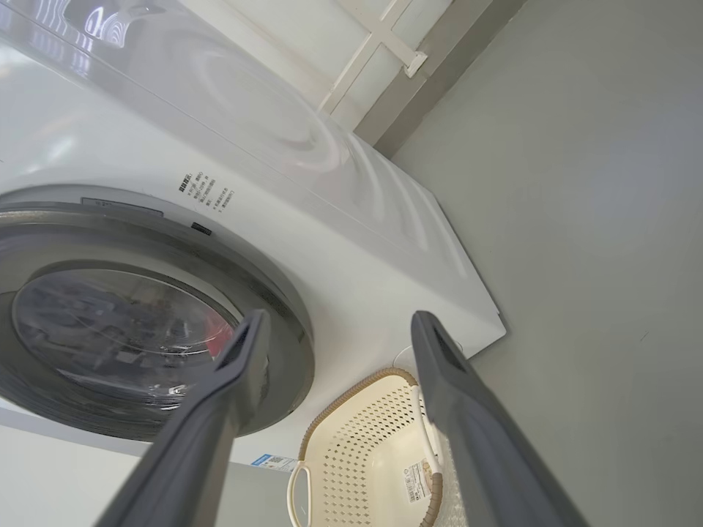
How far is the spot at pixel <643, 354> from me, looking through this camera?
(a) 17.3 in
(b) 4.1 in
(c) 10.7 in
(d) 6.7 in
a
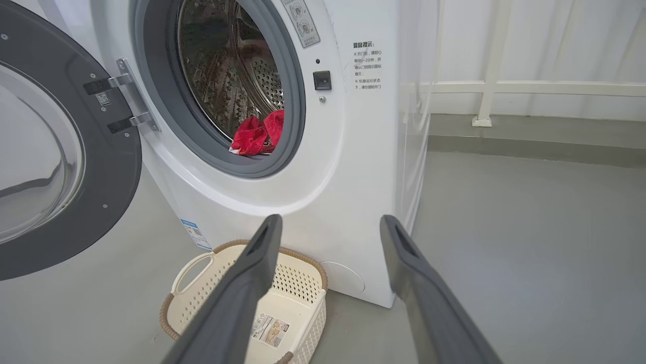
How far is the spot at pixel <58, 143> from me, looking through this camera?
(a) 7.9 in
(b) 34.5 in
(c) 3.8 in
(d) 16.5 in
d
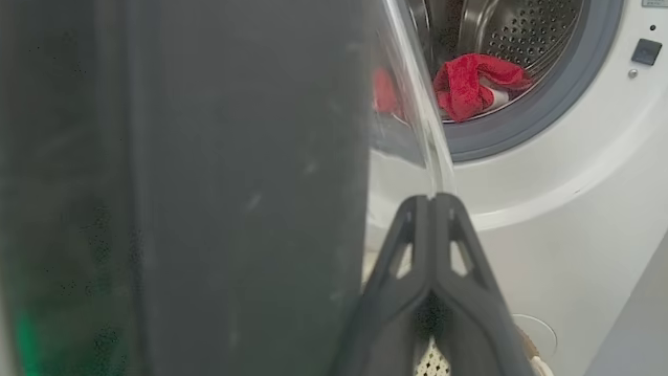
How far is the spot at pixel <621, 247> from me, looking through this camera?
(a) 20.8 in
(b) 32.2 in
a
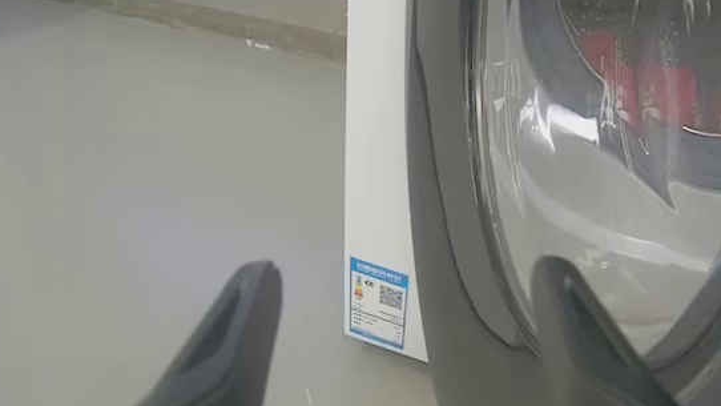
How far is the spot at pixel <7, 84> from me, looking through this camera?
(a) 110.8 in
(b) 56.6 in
b
